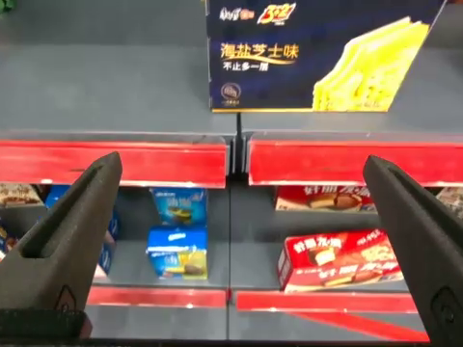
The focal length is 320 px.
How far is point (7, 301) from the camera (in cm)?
6.4
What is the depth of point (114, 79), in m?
0.315
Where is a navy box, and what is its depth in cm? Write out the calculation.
Pixel: (320, 53)
Opposite edges: (207, 56), (415, 56)
Span in pixels = 415 - 207 = 208 px
Actual span: about 15.5 cm
Depth = focal length * actual span / span in pixels = 320 * 15.5 / 208 = 23.8 cm
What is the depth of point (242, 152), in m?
0.270
